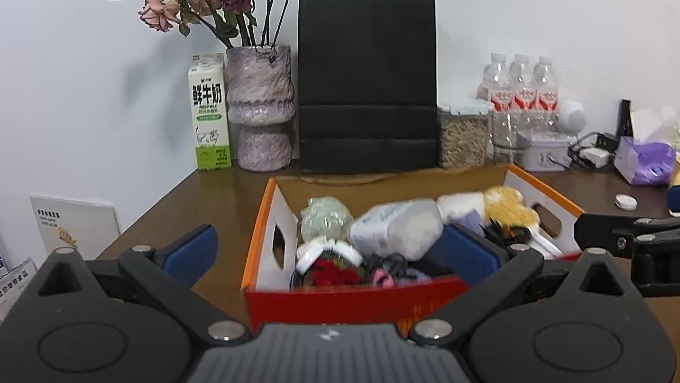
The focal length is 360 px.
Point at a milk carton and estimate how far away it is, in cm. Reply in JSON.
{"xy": [206, 73], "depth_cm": 66.8}
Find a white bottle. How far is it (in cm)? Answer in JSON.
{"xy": [546, 79], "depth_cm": 68.3}
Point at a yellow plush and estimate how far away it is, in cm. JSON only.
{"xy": [503, 203], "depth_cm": 37.8}
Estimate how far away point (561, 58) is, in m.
0.697
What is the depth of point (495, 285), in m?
0.074
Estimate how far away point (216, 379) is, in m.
0.044
